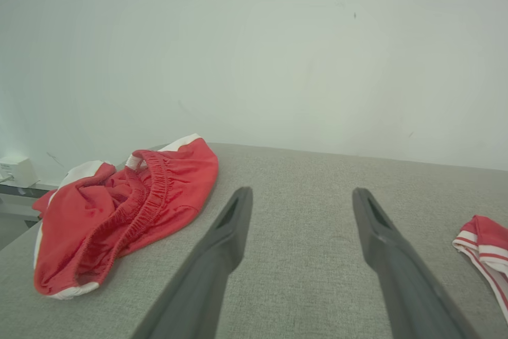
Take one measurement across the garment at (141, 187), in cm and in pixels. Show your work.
True size ≈ 24.0 cm
Endpoints: (34, 263), (205, 143)
Size in the image = √((205 - 34)² + (263 - 143)²) = 209 px
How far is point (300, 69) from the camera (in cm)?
57.2
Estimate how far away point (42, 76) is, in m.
0.63
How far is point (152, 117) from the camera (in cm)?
65.8
